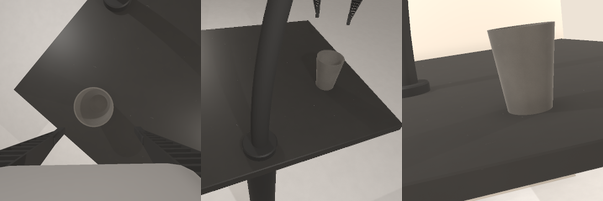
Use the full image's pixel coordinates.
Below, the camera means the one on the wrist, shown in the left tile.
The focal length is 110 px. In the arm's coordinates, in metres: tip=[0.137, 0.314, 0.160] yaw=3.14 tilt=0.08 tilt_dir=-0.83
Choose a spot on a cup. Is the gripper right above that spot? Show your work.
Cup: pixel (93, 106)
Going straight down, the gripper lands at: (106, 109)
Gap right in the picture ≈ -0.040 m
Gap up in the picture ≈ 0.007 m
Picture right, in the arm's axes = (cos(yaw), sin(yaw)) = (cos(3.14), sin(3.14)) = (-1.000, 0.002)
Picture up, in the arm's axes = (-sin(yaw), cos(yaw)) = (-0.002, -1.000)
Move = gap right * picture right + gap up * picture up = -0.040 * (-1.000, 0.002) + 0.007 * (-0.002, -1.000) = (0.040, -0.007) m
New position = tip + move = (0.137, 0.314) + (0.040, -0.007) = (0.177, 0.307) m
Distance to move = sqrt(0.040^2 + (-0.007)^2) = 0.041 m
Lined up (within 0.02 m)? 0.041 >= 0.02, so no
